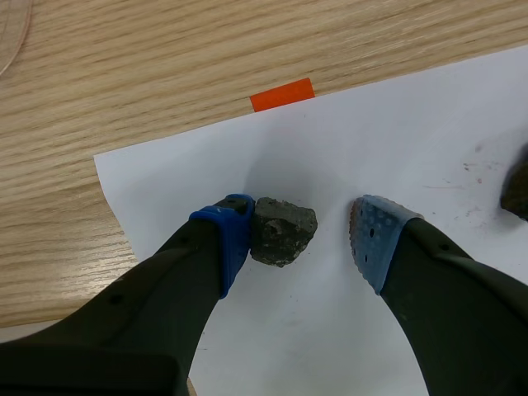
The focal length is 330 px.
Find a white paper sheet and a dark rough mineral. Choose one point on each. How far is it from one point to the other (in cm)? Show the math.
White paper sheet: pixel (430, 140), depth ≈ 10.4 cm
Dark rough mineral: pixel (283, 227), depth ≈ 11.9 cm
Difference across the image ≈ 5.5 cm
Depth difference = 11.9 − 10.4 = 1.5 cm
Straight-line distance = √(difference across the image² + depth difference²) = √(5.5² + 1.5²) = 5.7 cm
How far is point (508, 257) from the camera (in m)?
0.117
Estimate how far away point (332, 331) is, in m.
0.136
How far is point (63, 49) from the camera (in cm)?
10.3
